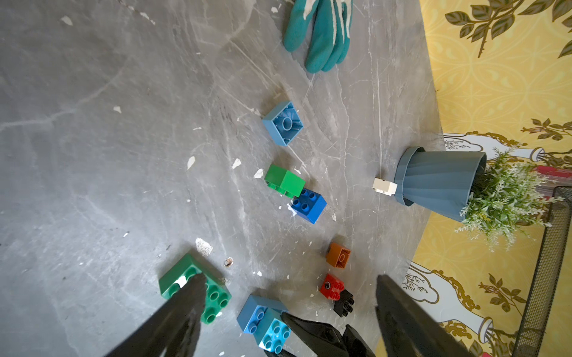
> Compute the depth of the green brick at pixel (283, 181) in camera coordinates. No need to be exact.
208 millimetres or so.
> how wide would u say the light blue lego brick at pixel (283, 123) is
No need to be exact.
It's about 36 millimetres across.
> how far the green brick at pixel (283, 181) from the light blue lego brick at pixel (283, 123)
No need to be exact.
approx 59 millimetres
